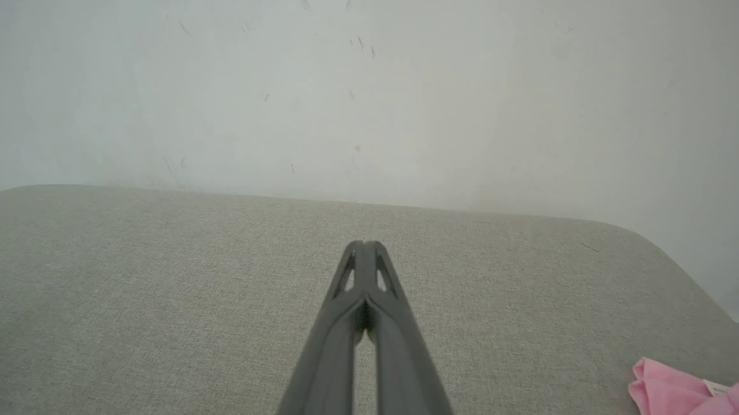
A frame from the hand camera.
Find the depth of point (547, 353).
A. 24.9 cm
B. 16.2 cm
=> A
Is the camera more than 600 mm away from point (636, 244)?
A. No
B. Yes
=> A
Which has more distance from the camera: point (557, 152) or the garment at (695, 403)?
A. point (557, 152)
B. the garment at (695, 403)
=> A
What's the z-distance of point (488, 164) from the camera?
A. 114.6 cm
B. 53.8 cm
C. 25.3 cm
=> B
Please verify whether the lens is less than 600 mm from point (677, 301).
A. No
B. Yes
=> B
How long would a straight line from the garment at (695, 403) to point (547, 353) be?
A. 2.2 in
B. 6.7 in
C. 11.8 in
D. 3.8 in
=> D
